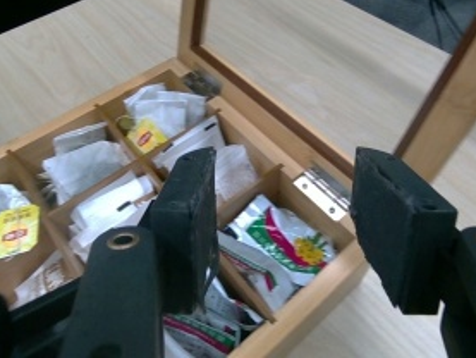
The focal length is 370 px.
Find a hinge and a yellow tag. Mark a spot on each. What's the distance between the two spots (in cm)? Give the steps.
Hinge: pixel (320, 186), depth ~ 24.1 cm
Yellow tag: pixel (16, 222), depth ~ 23.1 cm
Difference in the image plane ~ 19.2 cm
Depth difference = 24.1 - 23.1 = 1.0 cm
Distance = sqrt(difference in the image plane**2 + depth difference**2) = sqrt(19.2**2 + 1.0**2) = 19.2 cm
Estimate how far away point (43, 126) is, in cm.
28.2
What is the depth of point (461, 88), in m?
0.164
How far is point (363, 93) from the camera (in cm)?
21.3
